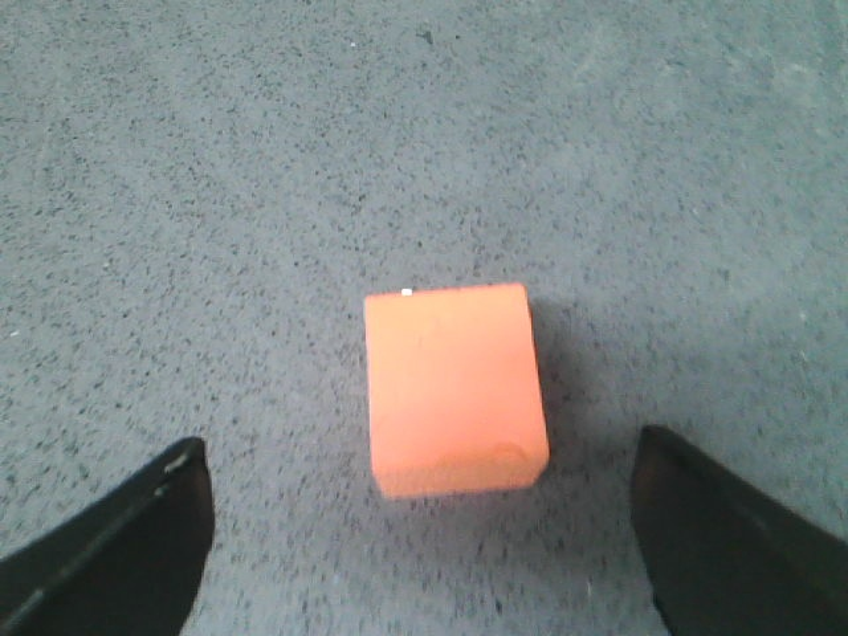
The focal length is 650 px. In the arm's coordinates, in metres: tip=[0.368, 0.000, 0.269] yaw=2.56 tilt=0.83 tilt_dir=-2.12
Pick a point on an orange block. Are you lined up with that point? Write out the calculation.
Orange block: at (455, 394)
Where the gripper would land if it went straight down: (449, 564)
Offset right in the image ≈ 0.005 m
Offset up in the image ≈ 0.047 m
Image right, in the arm's axes = (cos(yaw), sin(yaw)) = (cos(2.56), sin(2.56)) = (-0.836, 0.549)
Image up, in the arm's axes = (-sin(yaw), cos(yaw)) = (-0.549, -0.836)
Move = offset right × image right + offset up × image up = 0.005 × (-0.836, 0.549) + 0.047 × (-0.549, -0.836) = (-0.030, -0.037) m
New position = tip + move = (0.368, 0.000) + (-0.030, -0.037) = (0.338, -0.037) m
Distance to move = √((-0.030)² + (-0.037)²) = 0.048 m
Lined up (within 0.02 m)? 0.048 ≥ 0.02, so no
